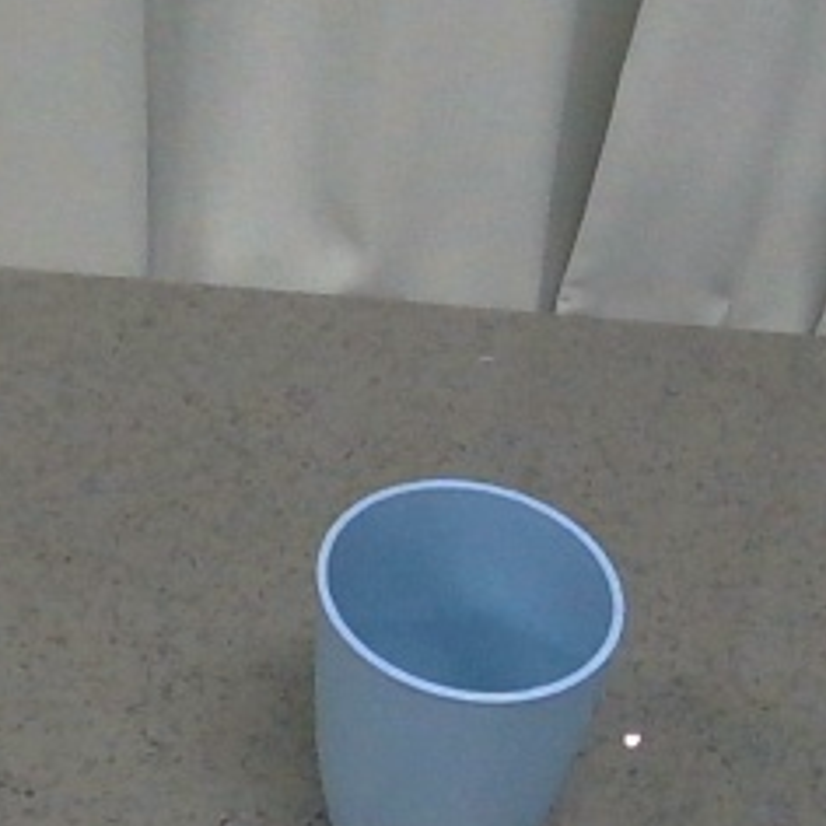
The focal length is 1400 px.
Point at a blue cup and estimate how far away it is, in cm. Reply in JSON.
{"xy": [474, 610], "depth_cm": 40.9}
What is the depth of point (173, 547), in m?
0.519
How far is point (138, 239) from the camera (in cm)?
67.1
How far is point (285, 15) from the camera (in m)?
0.607
